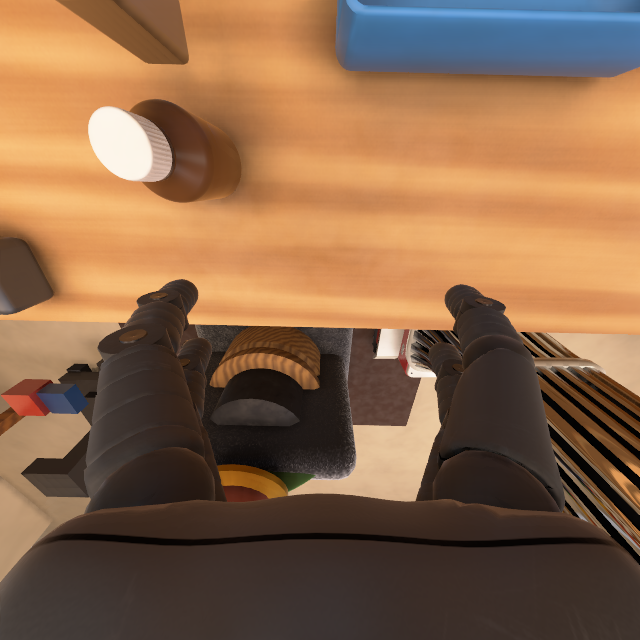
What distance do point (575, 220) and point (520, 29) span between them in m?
0.166

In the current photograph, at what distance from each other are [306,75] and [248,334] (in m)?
0.875

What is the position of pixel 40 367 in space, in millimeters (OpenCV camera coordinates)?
(-1547, 263, 1304)

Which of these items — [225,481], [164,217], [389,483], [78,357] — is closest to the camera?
[164,217]

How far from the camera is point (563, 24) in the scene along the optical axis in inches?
3.96

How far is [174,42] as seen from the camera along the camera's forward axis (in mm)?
111

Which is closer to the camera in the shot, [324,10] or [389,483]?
[324,10]

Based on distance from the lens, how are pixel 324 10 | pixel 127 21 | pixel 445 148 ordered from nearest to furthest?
pixel 127 21 < pixel 324 10 < pixel 445 148

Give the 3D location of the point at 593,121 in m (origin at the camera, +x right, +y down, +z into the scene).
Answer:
(0.195, -0.141, 0.168)

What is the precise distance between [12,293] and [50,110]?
0.487 ft

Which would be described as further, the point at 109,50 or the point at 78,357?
the point at 78,357

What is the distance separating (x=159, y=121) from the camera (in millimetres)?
115

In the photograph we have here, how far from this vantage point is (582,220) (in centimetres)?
20.0

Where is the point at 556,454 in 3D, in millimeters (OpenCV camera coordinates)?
(391, 222, 389)

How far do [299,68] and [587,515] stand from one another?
0.633m

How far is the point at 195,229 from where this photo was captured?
0.677 feet

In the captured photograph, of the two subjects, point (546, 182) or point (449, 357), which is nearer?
point (449, 357)

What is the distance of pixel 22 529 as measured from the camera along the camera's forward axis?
6.624ft

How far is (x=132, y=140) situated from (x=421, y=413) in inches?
65.59

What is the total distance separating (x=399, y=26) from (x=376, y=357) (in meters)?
1.051

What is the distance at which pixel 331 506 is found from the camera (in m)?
0.033

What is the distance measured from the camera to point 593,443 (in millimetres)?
381

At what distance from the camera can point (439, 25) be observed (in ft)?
0.338
